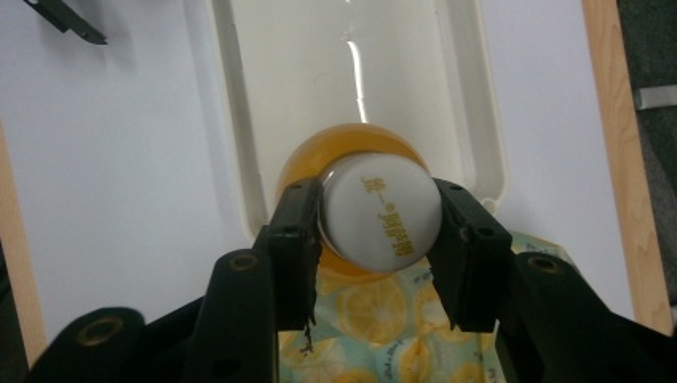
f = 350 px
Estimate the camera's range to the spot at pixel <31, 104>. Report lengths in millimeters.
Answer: around 234 mm
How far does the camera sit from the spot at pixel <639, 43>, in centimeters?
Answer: around 113.5 cm
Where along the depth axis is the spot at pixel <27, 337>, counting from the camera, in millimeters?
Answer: around 233 mm
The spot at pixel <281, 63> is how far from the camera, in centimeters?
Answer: around 27.0 cm
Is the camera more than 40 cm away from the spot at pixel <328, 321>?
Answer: no
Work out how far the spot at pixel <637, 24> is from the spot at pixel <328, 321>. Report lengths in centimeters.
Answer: around 150.4 cm
